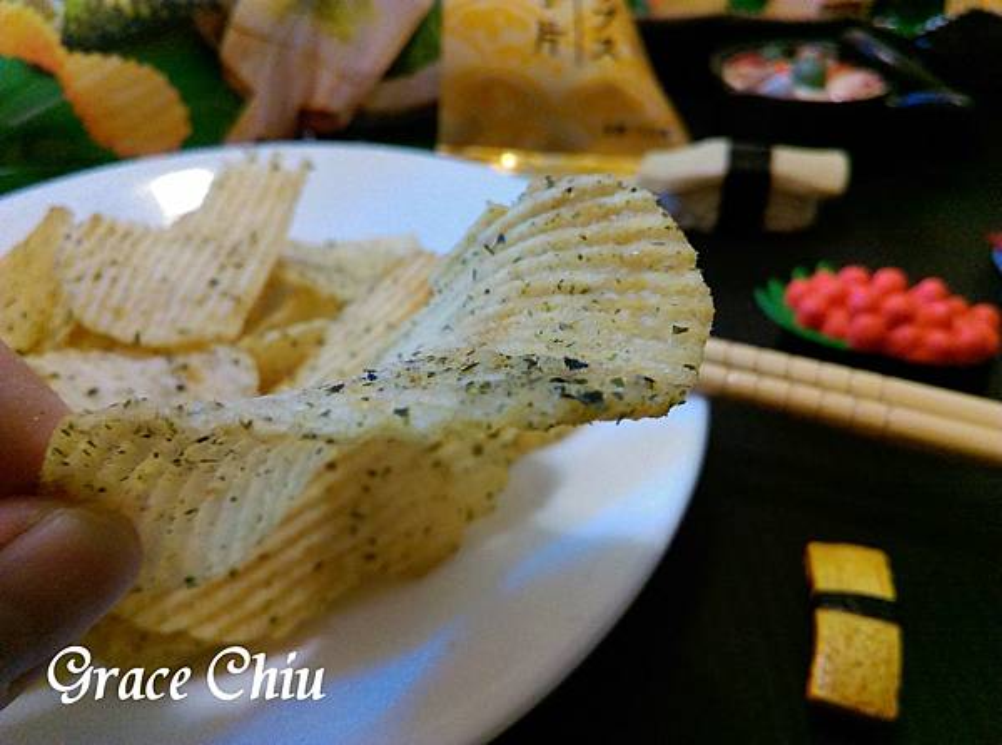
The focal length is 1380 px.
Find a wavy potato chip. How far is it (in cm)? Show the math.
Position in the image: (443, 378)
Opposite edges: (47, 488), (693, 258)
Size in the image = √((693 − 47)² + (488 − 258)²) = 686 px
Actual size ≈ 7.0 cm
Depth = focal length × actual size ÷ size in the image = 1380 × 7.0 ÷ 686 = 14.1 cm
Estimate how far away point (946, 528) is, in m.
0.198
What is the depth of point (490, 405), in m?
0.127
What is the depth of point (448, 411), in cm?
12.7
